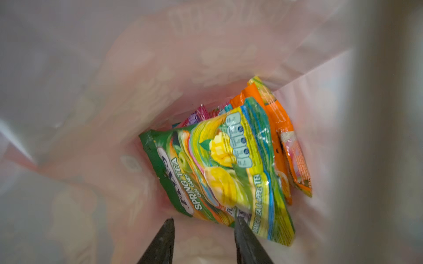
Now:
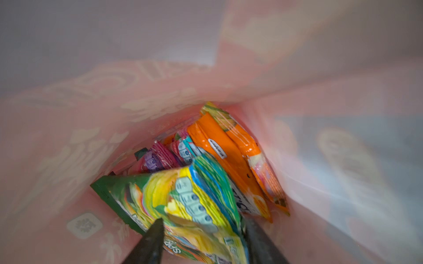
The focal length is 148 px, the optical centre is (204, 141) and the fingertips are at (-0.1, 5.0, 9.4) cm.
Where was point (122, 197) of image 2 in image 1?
[167, 142]
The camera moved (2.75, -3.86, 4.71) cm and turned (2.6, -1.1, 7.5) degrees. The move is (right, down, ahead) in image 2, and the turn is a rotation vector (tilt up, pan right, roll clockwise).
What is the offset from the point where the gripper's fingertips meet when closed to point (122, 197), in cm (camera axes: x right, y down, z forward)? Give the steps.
Match in image 1: (167, 142)
Lens distortion: small, but non-square pixels can throw off triangulation
Depth ≈ 15.1 cm
Right of the camera ≈ -8.2 cm
Down from the camera ≈ 5.3 cm
From the fingertips = (right, down, depth) - fingertips = (-8.2, 5.3, 15.1) - (-0.1, 5.0, 9.4) = (-8.1, 0.3, 5.7) cm
Would the fingertips close on that exact spot? no
